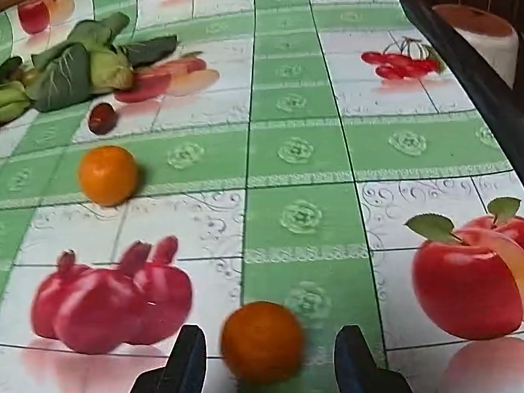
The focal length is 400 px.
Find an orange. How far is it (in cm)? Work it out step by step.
Pixel: (262, 336)
Edges: (221, 338), (302, 346)
Size in the image = √((302 − 221)² + (346 − 338)²) = 81 px
Physical size ≈ 3.0 cm
Distance = focal length × physical size / size in the image = 400 × 3.0 / 81 = 14.8 cm
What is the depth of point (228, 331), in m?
0.146
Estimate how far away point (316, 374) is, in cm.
15.1
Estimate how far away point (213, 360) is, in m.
0.159
